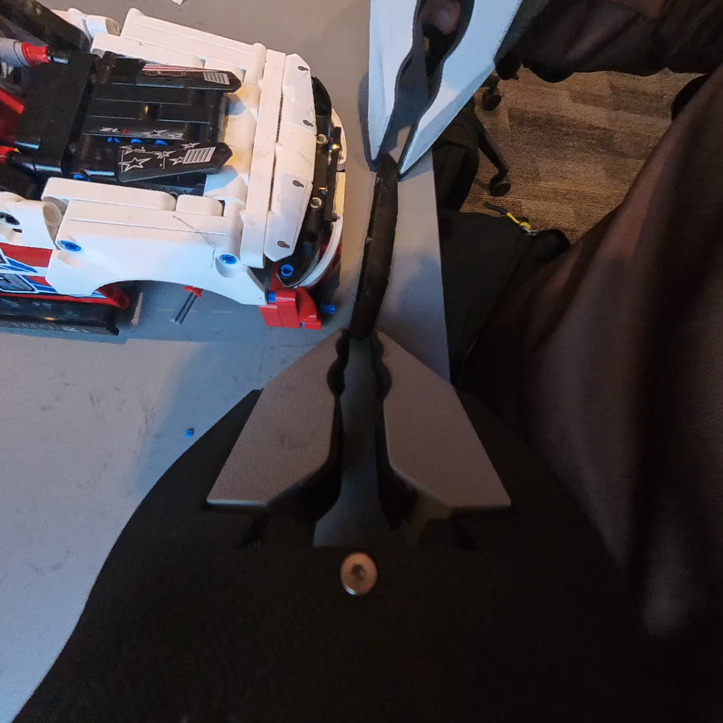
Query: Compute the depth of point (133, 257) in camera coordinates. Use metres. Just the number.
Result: 0.101
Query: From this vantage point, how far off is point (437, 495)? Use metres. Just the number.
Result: 0.065
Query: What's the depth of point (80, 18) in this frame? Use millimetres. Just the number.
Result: 117
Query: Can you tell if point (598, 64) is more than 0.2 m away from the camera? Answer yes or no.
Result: Yes.
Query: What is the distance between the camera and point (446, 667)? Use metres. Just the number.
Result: 0.041
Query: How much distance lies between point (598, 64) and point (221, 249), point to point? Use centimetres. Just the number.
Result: 35.5
